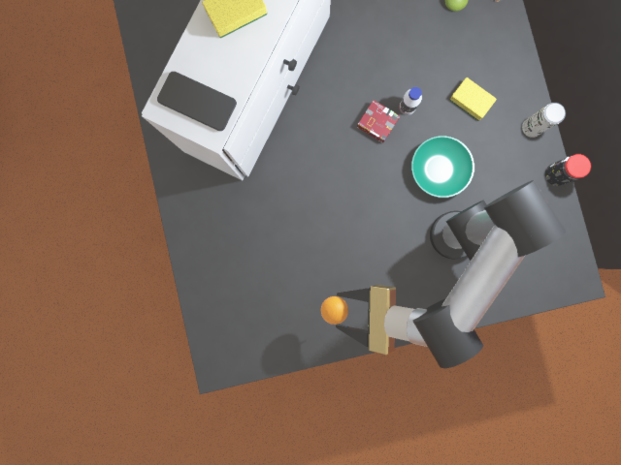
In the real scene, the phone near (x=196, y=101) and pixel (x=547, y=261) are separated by 3 feet, point to point.
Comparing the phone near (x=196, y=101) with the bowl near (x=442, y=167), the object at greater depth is the bowl.
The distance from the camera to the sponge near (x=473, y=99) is 4 feet.
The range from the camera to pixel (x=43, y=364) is 7 feet.
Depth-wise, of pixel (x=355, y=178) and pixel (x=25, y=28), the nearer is pixel (x=355, y=178).
